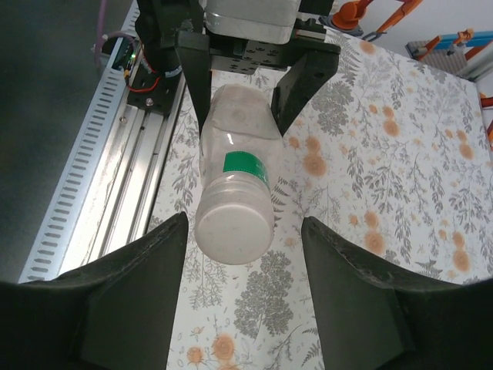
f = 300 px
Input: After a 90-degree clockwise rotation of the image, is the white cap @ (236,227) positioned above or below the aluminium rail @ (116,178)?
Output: below
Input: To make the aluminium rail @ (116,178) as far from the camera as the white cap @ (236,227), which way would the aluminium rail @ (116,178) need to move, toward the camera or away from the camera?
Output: toward the camera
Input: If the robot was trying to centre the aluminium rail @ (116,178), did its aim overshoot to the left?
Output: no
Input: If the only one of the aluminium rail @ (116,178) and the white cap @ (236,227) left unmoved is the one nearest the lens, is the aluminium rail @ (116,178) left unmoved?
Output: no
